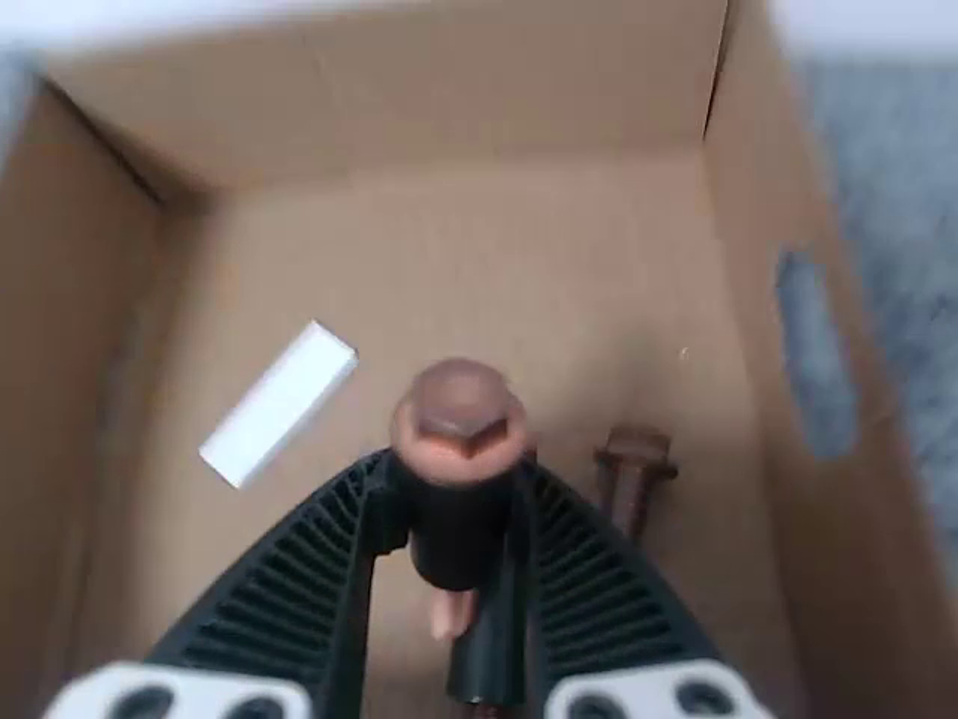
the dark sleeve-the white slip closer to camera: the dark sleeve
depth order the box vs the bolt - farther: the box
